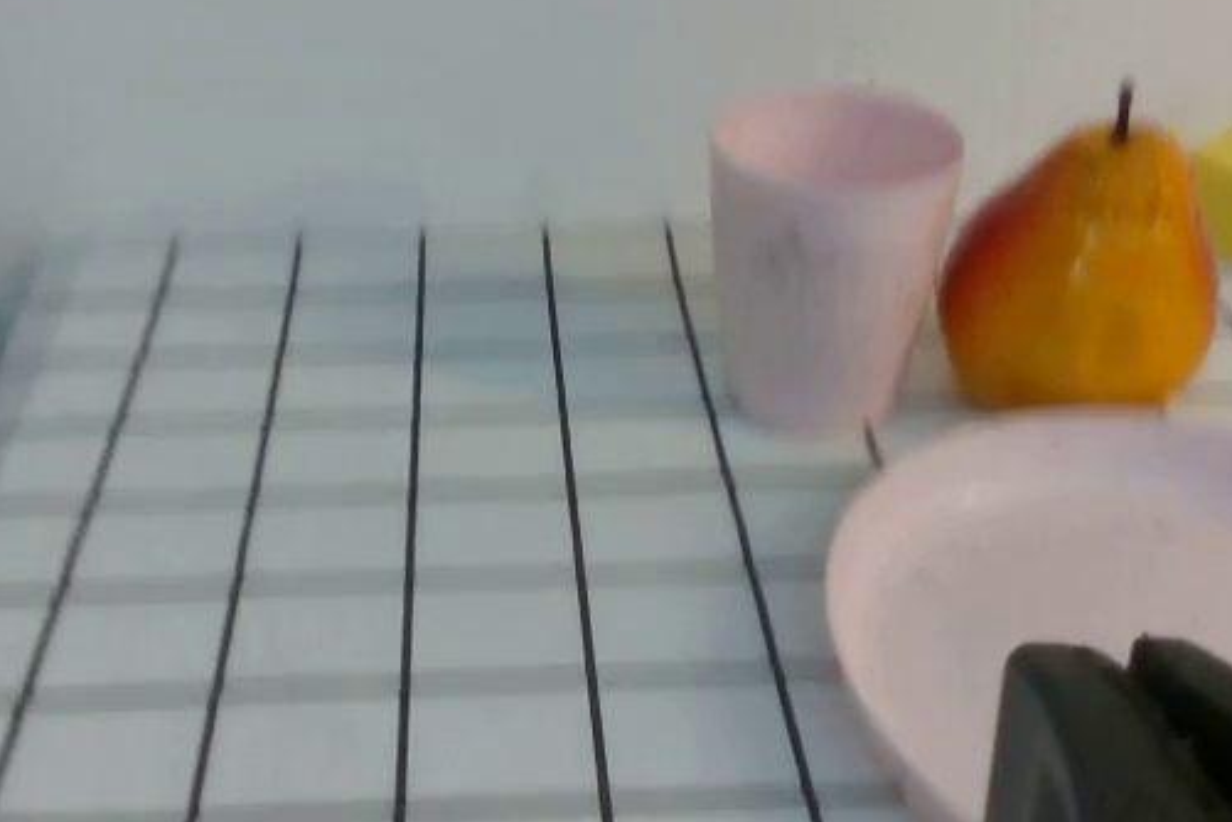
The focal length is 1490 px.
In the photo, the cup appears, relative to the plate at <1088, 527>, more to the left.
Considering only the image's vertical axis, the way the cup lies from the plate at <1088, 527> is up.
